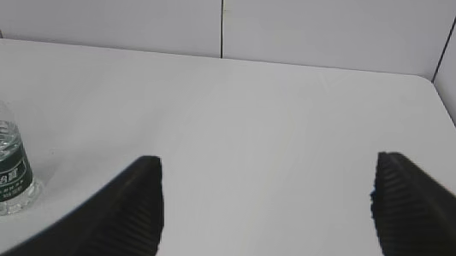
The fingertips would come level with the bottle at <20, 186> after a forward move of 26.3 cm.
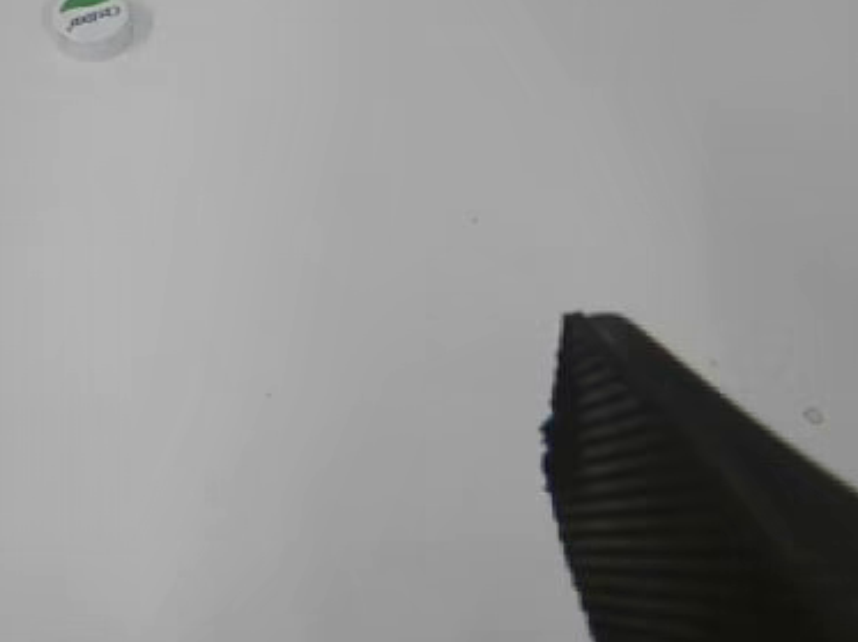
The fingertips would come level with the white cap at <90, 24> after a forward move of 33.5 cm.
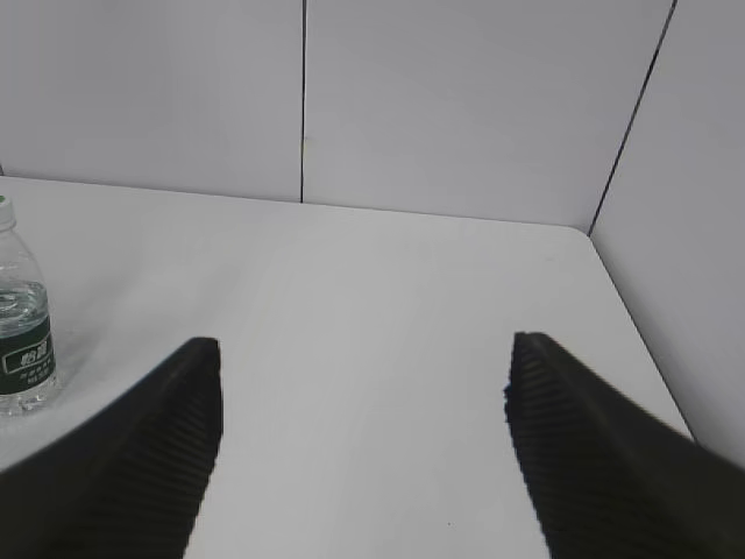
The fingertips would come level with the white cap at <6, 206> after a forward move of 28.2 cm.
